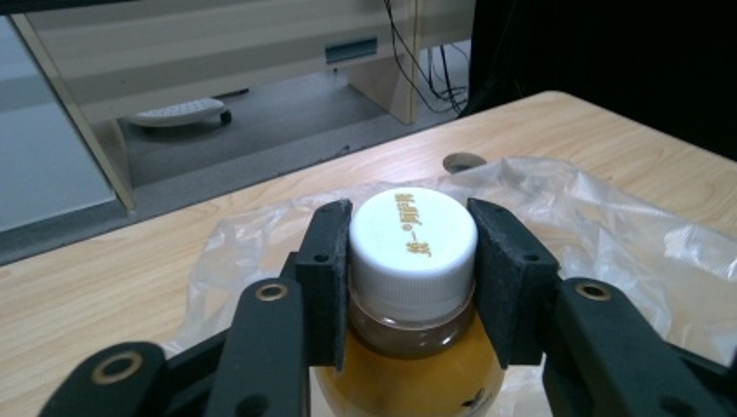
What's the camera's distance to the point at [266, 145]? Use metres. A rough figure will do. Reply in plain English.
The point at [266, 145] is at a depth of 1.61 m.
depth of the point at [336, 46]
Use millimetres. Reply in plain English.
Looking through the camera, the point at [336, 46] is about 1361 mm away.
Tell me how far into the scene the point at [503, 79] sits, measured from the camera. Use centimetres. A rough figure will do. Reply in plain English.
The point at [503, 79] is at a depth of 138 cm.
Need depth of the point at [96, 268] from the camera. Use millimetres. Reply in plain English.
Along the camera's viewing axis, the point at [96, 268] is 308 mm out.
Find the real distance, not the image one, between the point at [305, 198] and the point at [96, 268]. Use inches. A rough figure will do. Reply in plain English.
Going straight from the point at [305, 198] to the point at [96, 268] covers 8 in.
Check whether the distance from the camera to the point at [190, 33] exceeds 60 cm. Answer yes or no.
Yes
